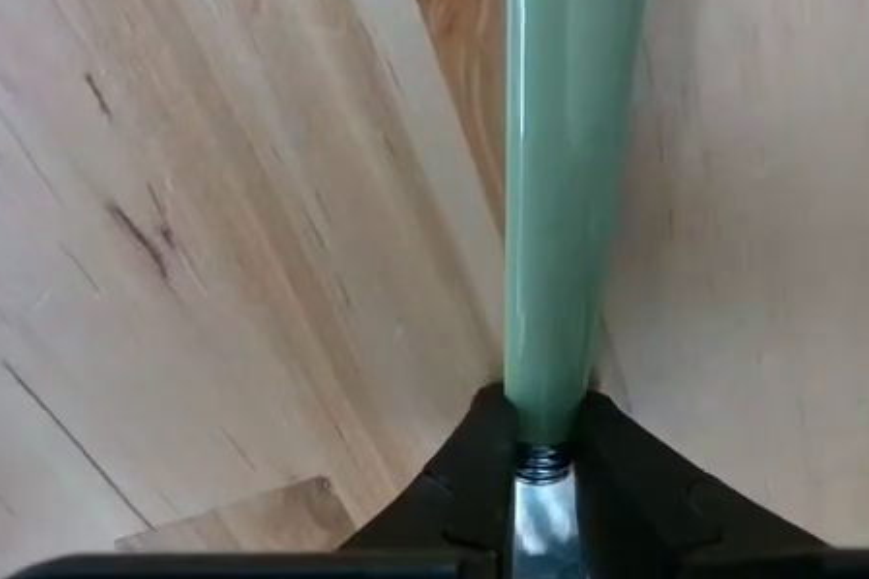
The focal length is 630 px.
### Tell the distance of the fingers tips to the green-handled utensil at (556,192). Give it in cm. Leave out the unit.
4.6

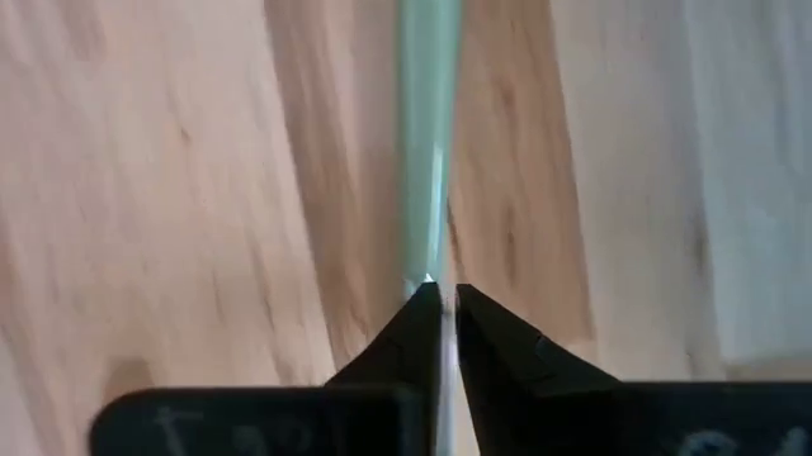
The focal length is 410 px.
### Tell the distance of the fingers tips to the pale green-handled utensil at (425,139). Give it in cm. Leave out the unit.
4.9

